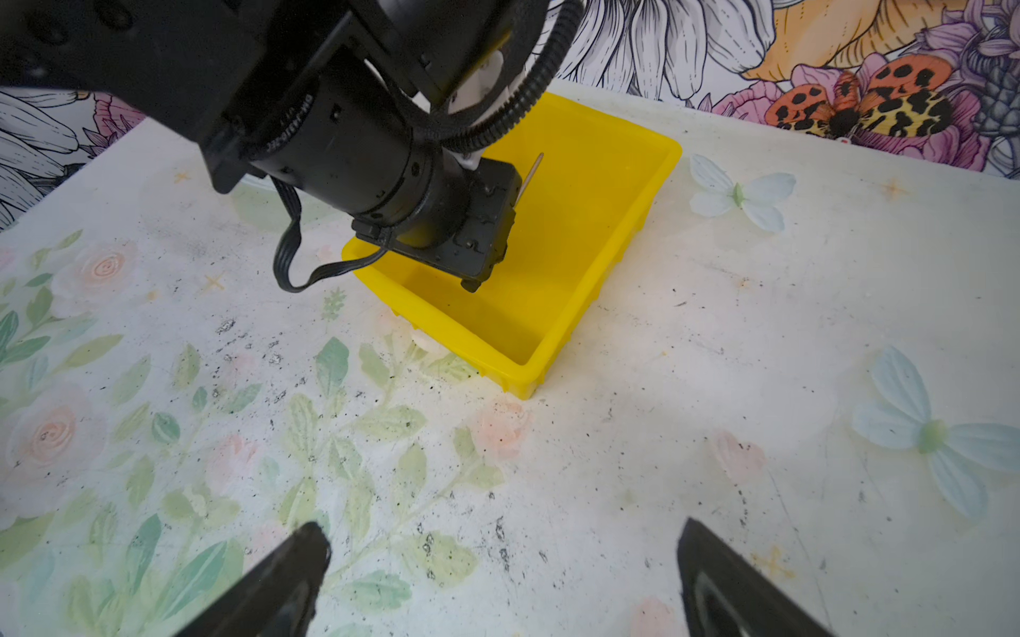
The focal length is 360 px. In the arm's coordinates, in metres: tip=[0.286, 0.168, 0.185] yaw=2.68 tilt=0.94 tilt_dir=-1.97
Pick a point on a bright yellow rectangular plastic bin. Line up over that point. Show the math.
Bright yellow rectangular plastic bin: pixel (508, 326)
Spot straight below the gripper: (521, 529)
Error right in the picture ≈ -0.006 m
Error up in the picture ≈ 0.148 m
Picture right, in the arm's axes = (cos(yaw), sin(yaw)) = (cos(2.68), sin(2.68)) = (-0.895, 0.445)
Picture up, in the arm's axes = (-sin(yaw), cos(yaw)) = (-0.445, -0.895)
Move = error right × picture right + error up × picture up = -0.006 × (-0.895, 0.445) + 0.148 × (-0.445, -0.895) = (-0.060, -0.135) m
New position = tip + move = (0.286, 0.168) + (-0.060, -0.135) = (0.226, 0.033) m
Length of the move = √((-0.060)² + (-0.135)²) = 0.148 m
Lined up to begin with (within 0.02 m)? 0.148 ≥ 0.02, so no
